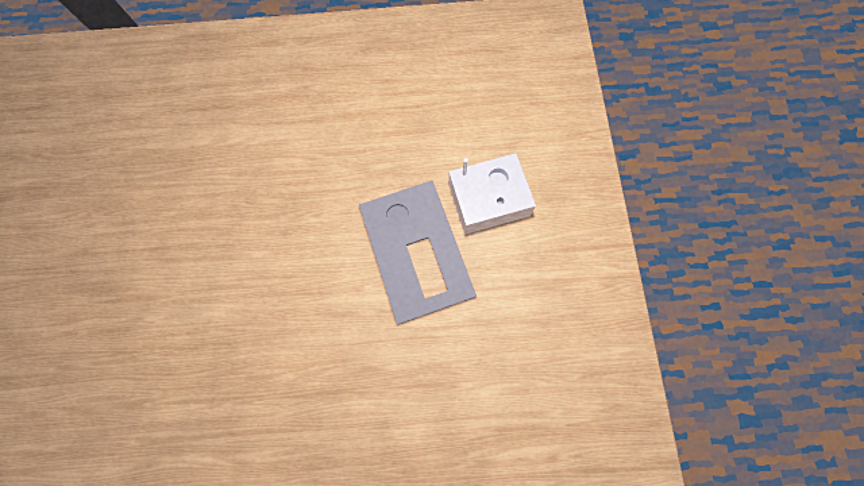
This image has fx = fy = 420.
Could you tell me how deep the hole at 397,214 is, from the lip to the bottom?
0.006 m
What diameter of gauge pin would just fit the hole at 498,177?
0.033 m
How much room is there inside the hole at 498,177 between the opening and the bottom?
0.016 m
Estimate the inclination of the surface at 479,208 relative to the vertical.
90 degrees
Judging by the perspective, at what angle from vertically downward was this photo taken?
16 degrees
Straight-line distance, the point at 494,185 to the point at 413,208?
0.140 m
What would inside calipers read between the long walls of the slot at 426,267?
0.039 m
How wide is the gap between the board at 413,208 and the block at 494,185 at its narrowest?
0.019 m
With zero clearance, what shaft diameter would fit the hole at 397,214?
0.039 m
